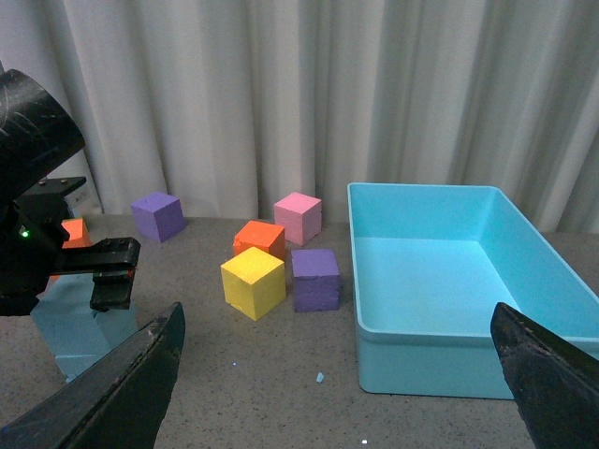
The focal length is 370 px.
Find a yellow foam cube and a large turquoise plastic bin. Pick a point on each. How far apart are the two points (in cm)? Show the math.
Yellow foam cube: at (255, 273), depth ≈ 45.9 cm
Large turquoise plastic bin: at (442, 253), depth ≈ 60.6 cm
Offset across the image ≈ 28.7 cm
Depth offset = 60.6 − 45.9 = 14.7 cm
Total distance = √(offset across the image² + depth offset²) = √(28.7² + 14.7²) = 32.2 cm
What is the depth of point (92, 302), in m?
0.304
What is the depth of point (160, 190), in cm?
69.8
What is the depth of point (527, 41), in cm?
56.3
